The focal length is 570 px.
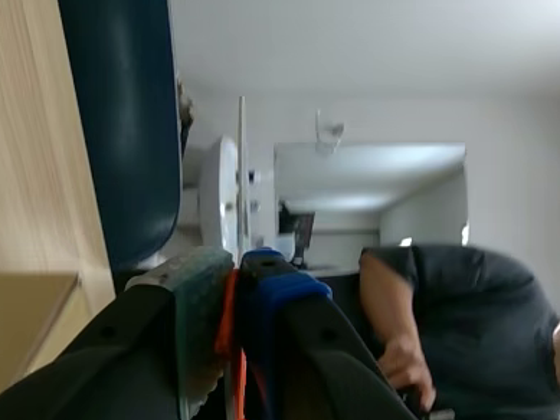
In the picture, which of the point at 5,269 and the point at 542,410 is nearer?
the point at 5,269

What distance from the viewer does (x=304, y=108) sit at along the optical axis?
2.802 meters

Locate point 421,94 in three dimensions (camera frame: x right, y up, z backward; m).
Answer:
(0.673, 0.551, -2.727)

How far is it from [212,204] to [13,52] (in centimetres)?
202.1

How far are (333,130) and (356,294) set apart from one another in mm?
1773

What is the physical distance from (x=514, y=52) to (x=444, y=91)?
17.54 inches

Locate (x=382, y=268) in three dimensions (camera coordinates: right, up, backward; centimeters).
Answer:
(20.1, -11.5, -110.3)

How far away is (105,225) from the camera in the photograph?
0.595 metres

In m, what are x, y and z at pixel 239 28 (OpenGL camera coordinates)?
(-0.145, 0.654, -2.089)

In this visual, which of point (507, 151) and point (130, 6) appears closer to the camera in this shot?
point (130, 6)

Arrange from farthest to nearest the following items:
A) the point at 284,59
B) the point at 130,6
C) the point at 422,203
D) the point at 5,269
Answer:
the point at 422,203
the point at 284,59
the point at 130,6
the point at 5,269

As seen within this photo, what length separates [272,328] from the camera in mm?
100

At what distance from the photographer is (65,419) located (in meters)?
0.067

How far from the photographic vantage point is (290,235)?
2.844m

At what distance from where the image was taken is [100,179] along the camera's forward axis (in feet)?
1.884

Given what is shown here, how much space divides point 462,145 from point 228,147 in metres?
1.153

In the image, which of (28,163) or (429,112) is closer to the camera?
(28,163)

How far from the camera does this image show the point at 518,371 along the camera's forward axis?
3.578ft

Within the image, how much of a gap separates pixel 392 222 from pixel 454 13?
6.160 feet

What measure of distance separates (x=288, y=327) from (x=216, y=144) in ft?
7.735

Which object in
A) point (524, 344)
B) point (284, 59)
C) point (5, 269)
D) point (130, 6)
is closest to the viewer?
point (5, 269)

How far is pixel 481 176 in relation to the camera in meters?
2.752

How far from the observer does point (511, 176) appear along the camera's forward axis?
2.744m
